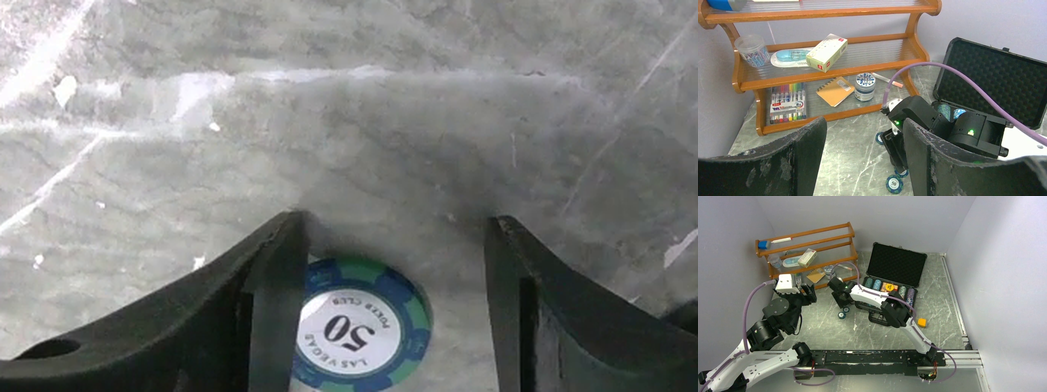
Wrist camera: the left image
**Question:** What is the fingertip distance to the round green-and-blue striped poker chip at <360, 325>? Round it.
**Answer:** 0.03m

